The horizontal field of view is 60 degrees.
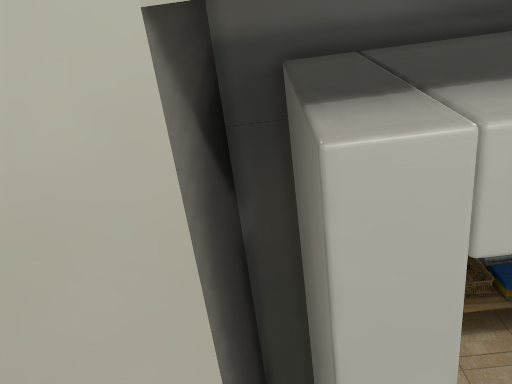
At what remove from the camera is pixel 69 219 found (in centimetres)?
8.8

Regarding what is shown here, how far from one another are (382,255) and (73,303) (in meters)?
0.07

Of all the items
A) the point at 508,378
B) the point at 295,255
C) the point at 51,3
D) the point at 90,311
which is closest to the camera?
the point at 51,3

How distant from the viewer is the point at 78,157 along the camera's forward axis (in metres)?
0.08

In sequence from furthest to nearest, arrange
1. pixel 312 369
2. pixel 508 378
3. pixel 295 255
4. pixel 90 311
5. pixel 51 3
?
1. pixel 508 378
2. pixel 312 369
3. pixel 295 255
4. pixel 90 311
5. pixel 51 3

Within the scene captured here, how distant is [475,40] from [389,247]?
11.3 centimetres

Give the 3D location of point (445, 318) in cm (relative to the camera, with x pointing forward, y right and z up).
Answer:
(9.9, 4.2, -2.8)

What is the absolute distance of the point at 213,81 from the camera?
0.17 metres

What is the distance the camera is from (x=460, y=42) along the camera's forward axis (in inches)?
6.45

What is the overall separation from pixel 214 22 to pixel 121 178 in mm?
109

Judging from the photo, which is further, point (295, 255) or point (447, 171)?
point (295, 255)

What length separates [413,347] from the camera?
0.336ft

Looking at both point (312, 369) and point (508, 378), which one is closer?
point (312, 369)

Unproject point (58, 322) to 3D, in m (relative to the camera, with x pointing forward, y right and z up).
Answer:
(0.099, -0.044, -0.029)

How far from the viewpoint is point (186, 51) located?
11.2cm

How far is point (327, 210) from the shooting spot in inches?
3.46

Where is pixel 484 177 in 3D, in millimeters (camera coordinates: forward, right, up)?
(85, 44, 3)

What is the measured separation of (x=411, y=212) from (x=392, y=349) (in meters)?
0.04

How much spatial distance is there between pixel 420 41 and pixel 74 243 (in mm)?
151

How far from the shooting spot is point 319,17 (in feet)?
0.56

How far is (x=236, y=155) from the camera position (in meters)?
0.20

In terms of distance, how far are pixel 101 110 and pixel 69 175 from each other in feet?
0.05

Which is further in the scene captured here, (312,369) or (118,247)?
(312,369)
